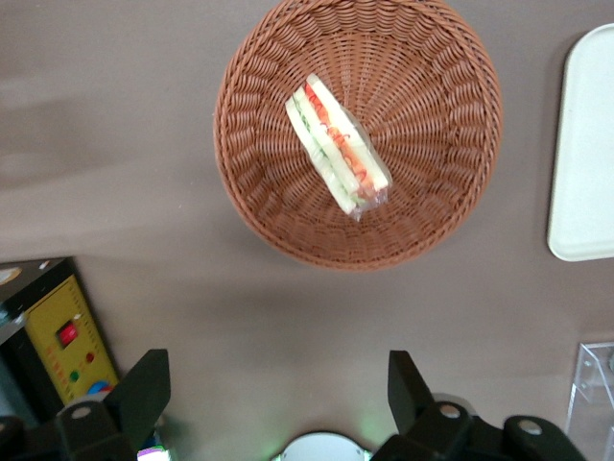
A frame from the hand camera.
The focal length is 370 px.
Which of the sandwich at (336, 145) or the basket at (259, 145) is the shorter distance from the camera?
A) the sandwich
B) the basket

A

Check which of the spot at (479, 196) and the spot at (436, 427) is farther from the camera.
A) the spot at (436, 427)
B) the spot at (479, 196)

B

What's the spatial distance between the sandwich at (336, 145) and the spot at (479, 196)?
A) 34 centimeters
B) 24 centimeters
C) 17 centimeters

C

Tell me how far it is between the spot at (232, 249) and the basket at (259, 145).
A) 8 centimeters
B) 15 centimeters

B

How far off is the spot at (232, 249) from whoever took this picture?
A) 34 centimeters
B) 50 centimeters

B

please estimate depth for the spot at (214, 247)
A) 50 centimeters
B) 23 centimeters
C) 107 centimeters

A

The spot at (346, 35) and the spot at (307, 441): which of them is farther from the lens?
A) the spot at (346, 35)
B) the spot at (307, 441)

B

